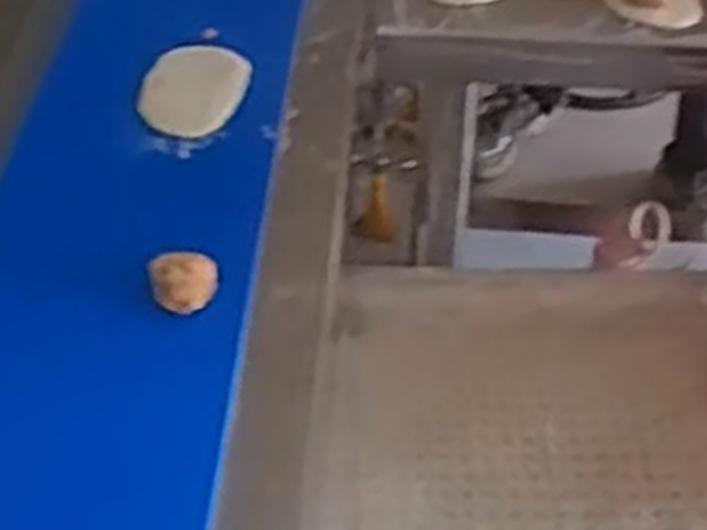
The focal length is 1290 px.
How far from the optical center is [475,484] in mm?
969

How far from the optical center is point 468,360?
105.8 cm

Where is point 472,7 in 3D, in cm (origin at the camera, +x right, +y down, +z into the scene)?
(11.6, -25.3, 125.9)

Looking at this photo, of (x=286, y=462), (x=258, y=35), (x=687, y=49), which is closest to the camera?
(x=286, y=462)

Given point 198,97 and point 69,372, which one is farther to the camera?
point 198,97

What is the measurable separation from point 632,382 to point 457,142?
0.44m

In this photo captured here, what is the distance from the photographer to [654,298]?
3.523 feet

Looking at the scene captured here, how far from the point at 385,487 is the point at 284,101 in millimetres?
316

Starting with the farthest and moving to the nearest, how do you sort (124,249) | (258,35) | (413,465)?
1. (258,35)
2. (413,465)
3. (124,249)

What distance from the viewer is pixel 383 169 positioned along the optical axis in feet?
7.29

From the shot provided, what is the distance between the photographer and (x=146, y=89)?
1.02 m

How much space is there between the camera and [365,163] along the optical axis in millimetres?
2206

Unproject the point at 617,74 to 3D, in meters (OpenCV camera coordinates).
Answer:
(0.258, -0.187, 1.257)

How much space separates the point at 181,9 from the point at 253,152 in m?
0.22

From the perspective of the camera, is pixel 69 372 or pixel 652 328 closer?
pixel 69 372

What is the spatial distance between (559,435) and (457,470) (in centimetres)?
9.2

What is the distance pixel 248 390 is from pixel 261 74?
1.158 ft

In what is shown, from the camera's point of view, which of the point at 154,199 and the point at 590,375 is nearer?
the point at 154,199

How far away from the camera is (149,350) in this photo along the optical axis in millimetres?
833

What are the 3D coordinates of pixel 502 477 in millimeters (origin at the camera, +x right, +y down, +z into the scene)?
(112, 160, 978)

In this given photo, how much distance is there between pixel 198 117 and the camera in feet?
3.29

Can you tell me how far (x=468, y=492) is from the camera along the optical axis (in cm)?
96.4

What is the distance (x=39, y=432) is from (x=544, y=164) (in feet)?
5.39
